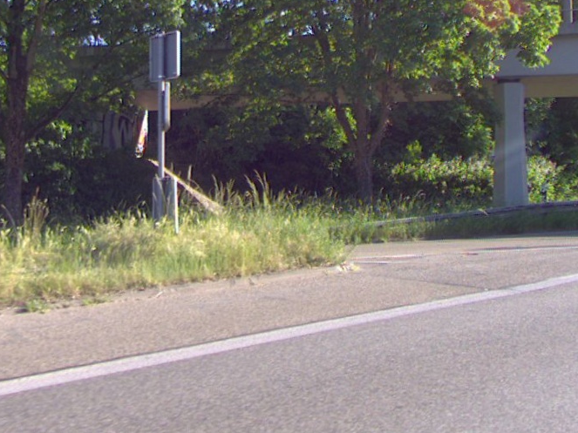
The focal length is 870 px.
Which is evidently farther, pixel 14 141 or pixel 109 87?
pixel 109 87

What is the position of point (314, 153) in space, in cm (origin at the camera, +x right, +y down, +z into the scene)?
(113, -290, 4234)

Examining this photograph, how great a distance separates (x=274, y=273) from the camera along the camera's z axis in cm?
1147

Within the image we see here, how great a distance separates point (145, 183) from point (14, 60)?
729 cm

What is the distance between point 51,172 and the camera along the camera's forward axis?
2426cm

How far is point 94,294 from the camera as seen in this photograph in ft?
30.1

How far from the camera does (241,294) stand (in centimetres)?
977

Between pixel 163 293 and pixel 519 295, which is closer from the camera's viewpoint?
pixel 163 293

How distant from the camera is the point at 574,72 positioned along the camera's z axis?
109 feet

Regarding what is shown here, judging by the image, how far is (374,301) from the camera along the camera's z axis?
9.57 metres

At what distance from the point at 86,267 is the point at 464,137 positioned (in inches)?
1494

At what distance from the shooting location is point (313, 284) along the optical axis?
425 inches

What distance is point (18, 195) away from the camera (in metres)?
21.5

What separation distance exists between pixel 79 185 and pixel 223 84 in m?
5.80

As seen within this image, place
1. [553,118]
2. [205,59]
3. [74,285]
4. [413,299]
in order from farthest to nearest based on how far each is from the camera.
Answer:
[553,118], [205,59], [413,299], [74,285]

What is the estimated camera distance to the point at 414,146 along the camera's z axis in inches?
1655

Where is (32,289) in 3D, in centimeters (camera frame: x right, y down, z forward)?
(-268, 76, 885)

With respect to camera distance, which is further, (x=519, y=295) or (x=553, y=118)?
(x=553, y=118)

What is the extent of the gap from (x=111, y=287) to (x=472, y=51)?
1916cm

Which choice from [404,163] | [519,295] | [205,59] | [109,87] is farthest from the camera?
[404,163]

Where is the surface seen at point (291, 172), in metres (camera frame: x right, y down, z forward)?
(0.04, -2.12, 44.83)

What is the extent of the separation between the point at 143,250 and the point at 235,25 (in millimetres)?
16538

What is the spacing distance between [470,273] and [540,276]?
0.84 m
